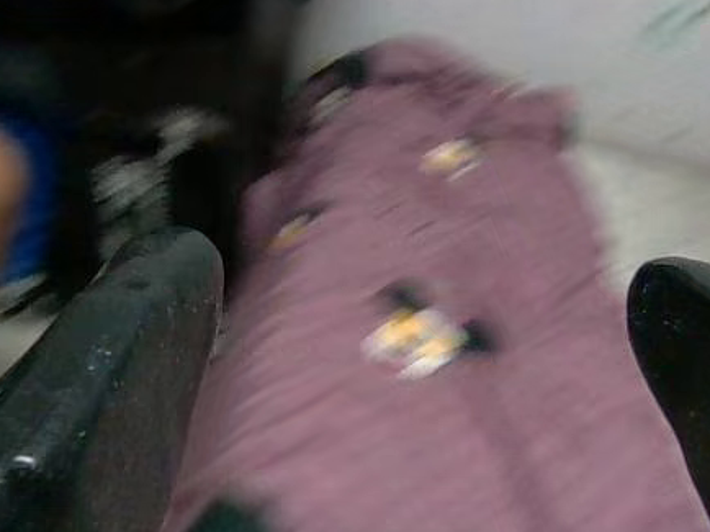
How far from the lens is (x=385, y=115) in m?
1.114

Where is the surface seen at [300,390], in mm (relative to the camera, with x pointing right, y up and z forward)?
(-49, -112, 605)

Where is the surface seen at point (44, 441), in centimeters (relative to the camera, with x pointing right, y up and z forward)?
(-2.6, -1.5, 5.8)

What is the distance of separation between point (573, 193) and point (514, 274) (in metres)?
0.290

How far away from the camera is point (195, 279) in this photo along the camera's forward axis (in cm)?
9.1

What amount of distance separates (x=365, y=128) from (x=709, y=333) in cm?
101.6

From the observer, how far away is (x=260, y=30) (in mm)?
952

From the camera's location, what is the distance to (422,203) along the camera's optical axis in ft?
2.982

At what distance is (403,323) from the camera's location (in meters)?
0.714

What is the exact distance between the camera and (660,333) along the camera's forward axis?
0.304 ft

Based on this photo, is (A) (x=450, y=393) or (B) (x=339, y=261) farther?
(B) (x=339, y=261)

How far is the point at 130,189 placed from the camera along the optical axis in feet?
3.585

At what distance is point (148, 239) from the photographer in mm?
94

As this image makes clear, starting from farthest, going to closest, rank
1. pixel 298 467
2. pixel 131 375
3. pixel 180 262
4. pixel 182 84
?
pixel 182 84 → pixel 298 467 → pixel 180 262 → pixel 131 375

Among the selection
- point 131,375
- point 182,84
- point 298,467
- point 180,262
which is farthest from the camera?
point 182,84

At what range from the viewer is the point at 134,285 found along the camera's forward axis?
0.079 meters

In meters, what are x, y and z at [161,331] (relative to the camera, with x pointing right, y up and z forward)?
(-0.022, -0.007, 0.076)

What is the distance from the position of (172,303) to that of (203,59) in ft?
3.136

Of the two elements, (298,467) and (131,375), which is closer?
(131,375)

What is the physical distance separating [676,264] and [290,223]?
82.7 cm

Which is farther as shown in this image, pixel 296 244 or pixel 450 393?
pixel 296 244

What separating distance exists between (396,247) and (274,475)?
37.5 cm
